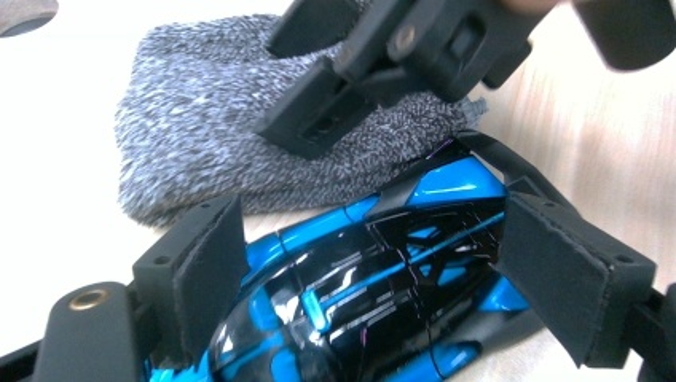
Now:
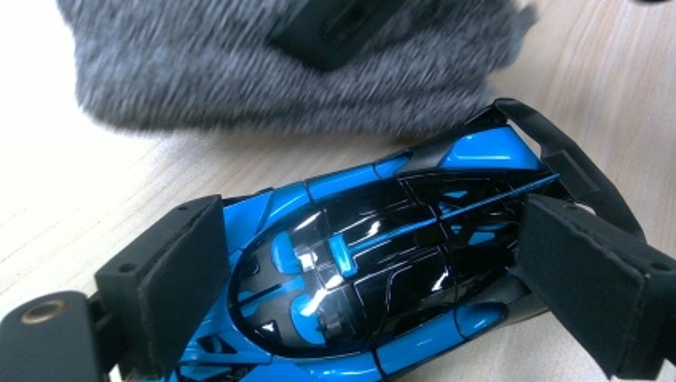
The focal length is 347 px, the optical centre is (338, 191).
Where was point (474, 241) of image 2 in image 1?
[443, 279]
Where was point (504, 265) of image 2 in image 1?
[476, 299]
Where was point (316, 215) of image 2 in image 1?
[290, 268]
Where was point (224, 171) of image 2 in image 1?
hidden
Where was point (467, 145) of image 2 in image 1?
[434, 179]
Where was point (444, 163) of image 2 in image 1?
[411, 199]
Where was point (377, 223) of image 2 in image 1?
[347, 273]
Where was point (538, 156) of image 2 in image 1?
[502, 183]
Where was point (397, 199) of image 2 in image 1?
[367, 245]
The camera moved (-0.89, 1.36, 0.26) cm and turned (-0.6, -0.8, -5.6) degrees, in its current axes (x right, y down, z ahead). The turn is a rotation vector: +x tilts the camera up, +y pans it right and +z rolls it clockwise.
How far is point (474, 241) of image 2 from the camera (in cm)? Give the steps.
Same point in image 1: (443, 279)
Lens distortion: small
With the camera's turn undone = (443, 279) rotated by (0.6, 0.8, 5.6) degrees = (439, 286)
Shift in y = 286 − 241 = 45 px
Pixels from centre = 286 − 191 = 95 px
Depth = (focal length × move down − pixels from centre × move ahead) ÷ shift = (347 × 1.36 − 95 × 0.26) ÷ 45 = (471.92 − 24.7) ÷ 45 = 447.22 ÷ 45 = 9.9 cm
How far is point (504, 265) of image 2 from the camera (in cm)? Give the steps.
Same point in image 1: (476, 299)
Lens distortion: small
With the camera's turn undone = (476, 299) rotated by (0.6, 0.8, 5.6) degrees = (470, 309)
Shift in y = 309 − 265 = 44 px
Pixels from centre = 309 − 191 = 118 px
Depth = (focal length × move down − pixels from centre × move ahead) ÷ shift = (347 × 1.36 − 118 × 0.26) ÷ 44 = (471.92 − 30.68) ÷ 44 = 441.24 ÷ 44 = 10.0 cm
